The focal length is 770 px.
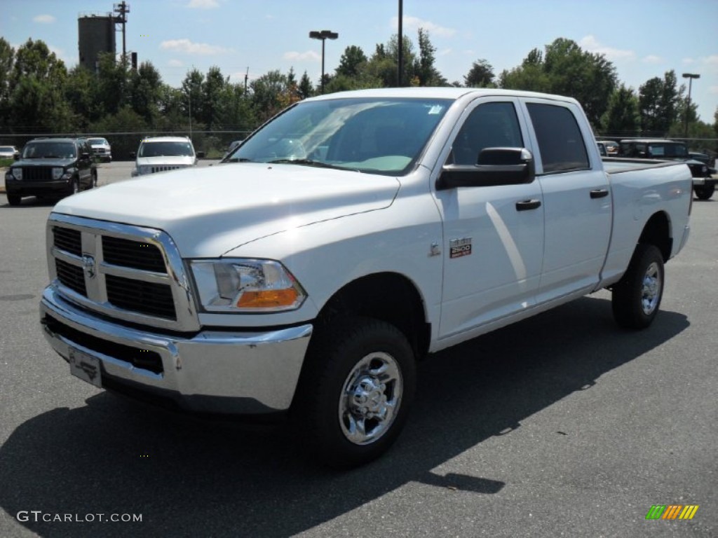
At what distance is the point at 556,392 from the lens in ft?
17.0

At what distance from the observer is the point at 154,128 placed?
6031cm

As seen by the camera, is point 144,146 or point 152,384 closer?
point 152,384

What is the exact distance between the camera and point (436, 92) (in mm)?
4980

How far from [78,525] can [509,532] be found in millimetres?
1877

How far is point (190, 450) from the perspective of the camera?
4164mm

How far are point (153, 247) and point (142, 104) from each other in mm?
73611

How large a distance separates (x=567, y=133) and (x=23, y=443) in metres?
4.20

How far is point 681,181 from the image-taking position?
23.0 feet

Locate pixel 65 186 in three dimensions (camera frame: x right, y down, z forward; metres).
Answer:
(-7.24, -2.03, 18.92)

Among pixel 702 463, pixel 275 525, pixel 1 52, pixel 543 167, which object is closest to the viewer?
pixel 275 525

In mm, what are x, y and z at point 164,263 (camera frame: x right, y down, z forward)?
(-862, -26, 3398)

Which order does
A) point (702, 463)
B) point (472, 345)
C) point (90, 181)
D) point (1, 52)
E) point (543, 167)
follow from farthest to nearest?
point (1, 52)
point (90, 181)
point (472, 345)
point (543, 167)
point (702, 463)

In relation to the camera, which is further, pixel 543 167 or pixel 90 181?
pixel 90 181

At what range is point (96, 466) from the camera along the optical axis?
3924 mm

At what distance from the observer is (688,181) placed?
283 inches

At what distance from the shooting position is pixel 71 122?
6469 centimetres

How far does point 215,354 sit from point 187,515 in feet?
2.50

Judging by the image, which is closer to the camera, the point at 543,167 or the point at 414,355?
the point at 414,355

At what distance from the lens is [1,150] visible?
48406 mm

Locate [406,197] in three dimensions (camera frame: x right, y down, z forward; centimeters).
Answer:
(25, -38, 411)

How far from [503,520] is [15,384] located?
3403mm

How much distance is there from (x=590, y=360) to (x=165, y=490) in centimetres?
354
